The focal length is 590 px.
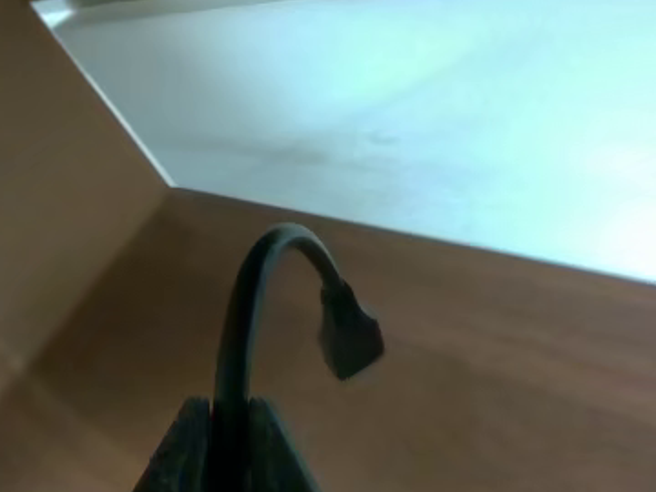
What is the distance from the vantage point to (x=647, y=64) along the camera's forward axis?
0.48m

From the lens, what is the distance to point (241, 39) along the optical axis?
672mm

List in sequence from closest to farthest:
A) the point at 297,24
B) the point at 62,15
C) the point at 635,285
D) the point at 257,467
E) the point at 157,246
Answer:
the point at 257,467
the point at 297,24
the point at 635,285
the point at 62,15
the point at 157,246

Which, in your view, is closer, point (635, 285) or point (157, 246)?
point (635, 285)

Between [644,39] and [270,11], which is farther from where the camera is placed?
[270,11]

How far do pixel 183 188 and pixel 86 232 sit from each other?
0.20 metres

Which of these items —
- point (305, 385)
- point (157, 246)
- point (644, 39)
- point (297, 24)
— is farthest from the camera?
point (157, 246)

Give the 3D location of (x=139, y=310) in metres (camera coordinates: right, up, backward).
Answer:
(-0.298, -0.103, -0.906)

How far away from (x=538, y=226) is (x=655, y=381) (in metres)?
0.18

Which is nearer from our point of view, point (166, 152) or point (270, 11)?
point (270, 11)

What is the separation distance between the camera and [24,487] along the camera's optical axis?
2.485 ft

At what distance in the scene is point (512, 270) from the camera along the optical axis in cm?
72.9

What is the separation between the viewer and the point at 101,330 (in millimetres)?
908

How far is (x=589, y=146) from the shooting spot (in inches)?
22.21

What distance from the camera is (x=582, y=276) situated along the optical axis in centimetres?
69.7

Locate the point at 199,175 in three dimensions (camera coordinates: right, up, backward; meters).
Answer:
(-0.225, 0.122, -1.011)

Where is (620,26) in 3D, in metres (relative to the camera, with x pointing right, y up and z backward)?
(0.211, 0.162, -0.464)

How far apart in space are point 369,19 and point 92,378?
634 millimetres

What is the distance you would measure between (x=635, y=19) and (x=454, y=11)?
13.2 cm

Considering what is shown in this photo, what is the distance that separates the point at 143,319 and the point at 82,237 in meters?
0.19

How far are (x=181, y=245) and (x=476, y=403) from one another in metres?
0.54

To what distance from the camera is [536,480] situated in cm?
57.8

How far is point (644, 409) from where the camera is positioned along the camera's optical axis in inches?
23.23
